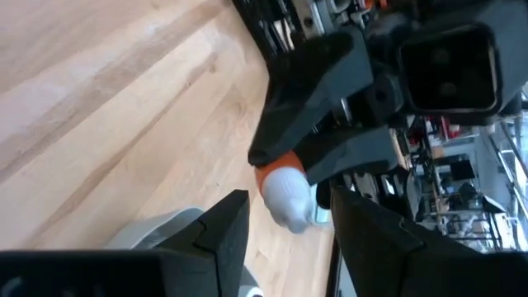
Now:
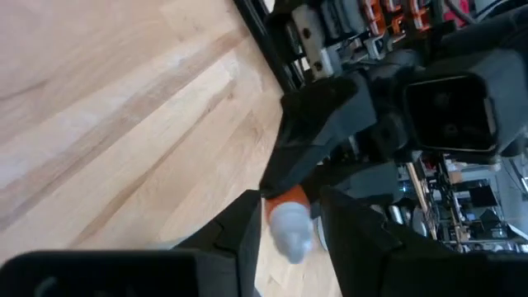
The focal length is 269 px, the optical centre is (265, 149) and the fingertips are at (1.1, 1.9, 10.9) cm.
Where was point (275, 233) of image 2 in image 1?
[270, 202]
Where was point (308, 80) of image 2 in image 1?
[297, 42]
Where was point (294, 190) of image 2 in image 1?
[288, 155]
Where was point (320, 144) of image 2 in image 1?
[313, 106]
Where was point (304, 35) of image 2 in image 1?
out of view
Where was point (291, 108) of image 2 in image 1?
[279, 74]
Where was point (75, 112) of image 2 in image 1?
[39, 83]
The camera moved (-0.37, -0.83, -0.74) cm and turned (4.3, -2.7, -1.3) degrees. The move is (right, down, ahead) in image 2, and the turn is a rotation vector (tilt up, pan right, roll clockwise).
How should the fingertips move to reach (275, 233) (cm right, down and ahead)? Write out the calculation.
Same point in image 1: (270, 202)
Lens distortion: small
Corrected for the turn = (270, 202) rotated by (-4.3, 2.7, 1.3) degrees = (281, 224)
Shift in y = 224 - 233 = -9 px, too small to triangulate
Estimated depth ≈ 11.0 cm
Right of the camera = (x - centre x) · depth / focal length = (275 - 265) · 11.0 / 269 = 0.4 cm
Down from the camera = (y - centre y) · depth / focal length = (233 - 149) · 11.0 / 269 = 3.4 cm
From the fingertips = (right, down, depth) - fingertips = (0.4, 3.4, 11.0) - (1.1, 1.9, 10.9) = (-0.7, 1.5, 0.1) cm
Between the fingers? maybe
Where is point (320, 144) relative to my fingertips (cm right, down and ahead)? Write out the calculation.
Same point in image 1: (313, 106)
Lens distortion: small
Corrected for the turn = (313, 106) rotated by (-4.3, 2.7, 1.3) degrees = (326, 127)
Shift in y = 127 - 144 = -17 px
Pixels from centre = 127 - 149 = -22 px
Depth = (focal length · move down - pixels from centre · move ahead) / shift = (269 · (-0.83) - (-22) · (-0.74)) / (-17) = (-223.27 - 16.28) / (-17) = -239.55 / (-17) = 14.1 cm
Right of the camera = (x - centre x) · depth / focal length = (320 - 265) · 14.1 / 269 = 2.9 cm
Down from the camera = (y - centre y) · depth / focal length = (144 - 149) · 14.1 / 269 = -0.3 cm
From the fingertips = (right, down, depth) - fingertips = (2.9, -0.3, 14.1) - (1.1, 1.9, 10.9) = (1.8, -2.2, 3.2) cm
Between the fingers? no
